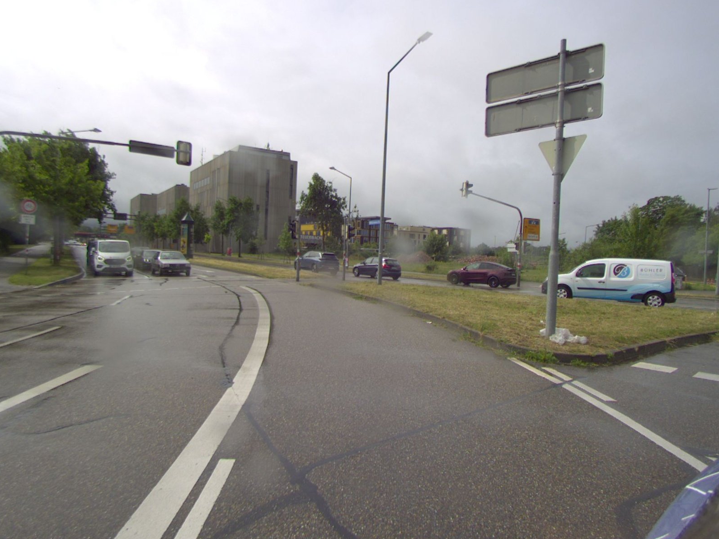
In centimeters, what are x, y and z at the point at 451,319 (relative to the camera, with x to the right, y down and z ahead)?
(196, 103, 969)

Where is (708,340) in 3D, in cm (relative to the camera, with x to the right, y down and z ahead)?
(737, 144, 985)

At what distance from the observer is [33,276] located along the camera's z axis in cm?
1970

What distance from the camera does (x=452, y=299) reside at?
538 inches

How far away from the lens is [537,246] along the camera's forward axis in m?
32.0

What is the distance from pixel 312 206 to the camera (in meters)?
49.2

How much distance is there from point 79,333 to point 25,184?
1038 inches

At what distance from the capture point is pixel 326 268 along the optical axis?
3246 cm

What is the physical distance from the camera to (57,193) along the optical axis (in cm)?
2788

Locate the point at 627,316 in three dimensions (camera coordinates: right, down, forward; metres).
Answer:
(6.64, 1.11, 11.43)

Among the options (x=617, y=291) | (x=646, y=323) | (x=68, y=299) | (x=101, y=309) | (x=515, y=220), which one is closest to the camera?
(x=646, y=323)

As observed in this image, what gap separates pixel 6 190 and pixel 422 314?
90.2 feet

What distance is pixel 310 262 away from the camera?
33.4 m

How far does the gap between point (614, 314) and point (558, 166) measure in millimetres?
5935

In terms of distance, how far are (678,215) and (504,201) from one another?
2621 inches

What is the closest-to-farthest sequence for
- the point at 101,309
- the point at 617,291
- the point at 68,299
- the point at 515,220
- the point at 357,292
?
1. the point at 101,309
2. the point at 68,299
3. the point at 357,292
4. the point at 617,291
5. the point at 515,220

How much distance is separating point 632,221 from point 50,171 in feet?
138

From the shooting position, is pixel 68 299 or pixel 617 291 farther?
pixel 617 291

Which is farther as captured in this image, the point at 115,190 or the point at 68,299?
the point at 115,190

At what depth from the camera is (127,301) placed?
42.2ft

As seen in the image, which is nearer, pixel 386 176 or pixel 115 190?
pixel 386 176

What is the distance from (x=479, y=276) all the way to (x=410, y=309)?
19154 millimetres

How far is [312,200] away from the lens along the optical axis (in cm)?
4910
